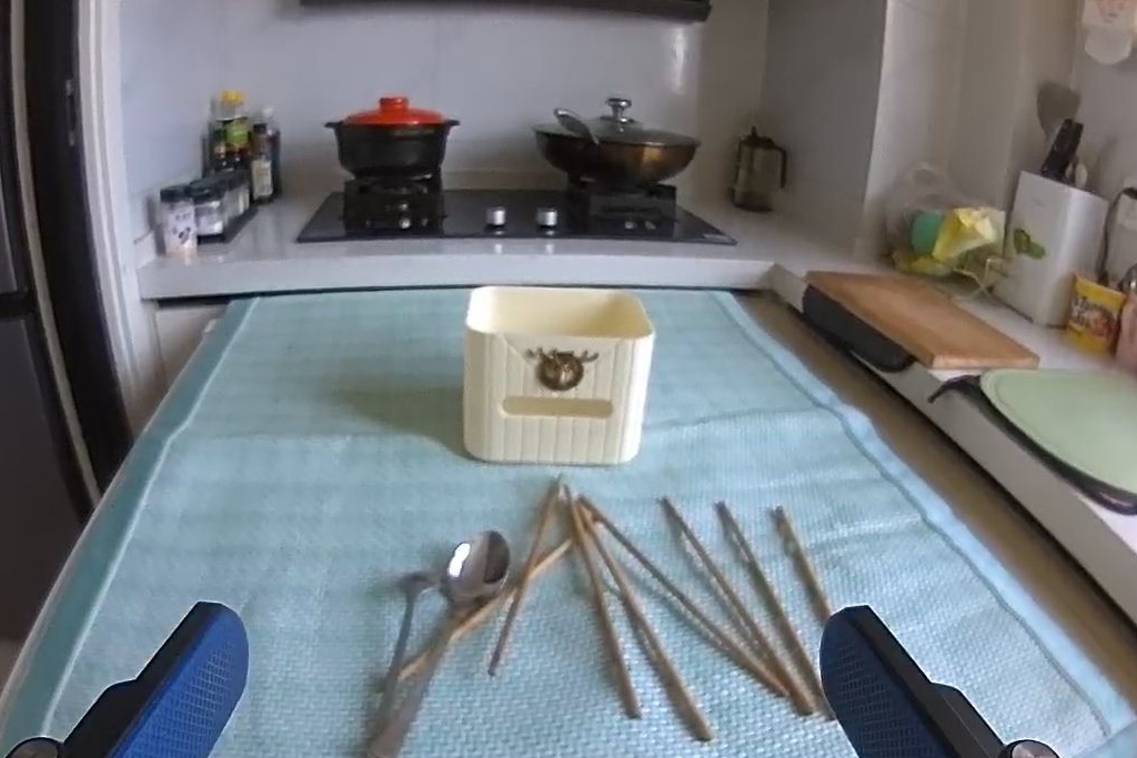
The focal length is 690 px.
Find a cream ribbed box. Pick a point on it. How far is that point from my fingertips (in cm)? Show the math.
Where the fingertips would meet: pixel (528, 594), depth ≈ 13.1 cm
Cream ribbed box: pixel (556, 359), depth ≈ 56.9 cm
Ahead = object depth - fingertip depth = 56.9 - 13.1 = 43.8 cm
Right of the fingertips ≈ 2.3 cm
Down from the fingertips ≈ -8.2 cm
Total distance = √(ahead² + right² + down²) = √(43.8² + 2.3² + (-8.2)²) = 44.6 cm
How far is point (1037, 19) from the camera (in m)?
0.813
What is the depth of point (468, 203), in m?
1.326
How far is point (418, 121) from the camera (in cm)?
112.2
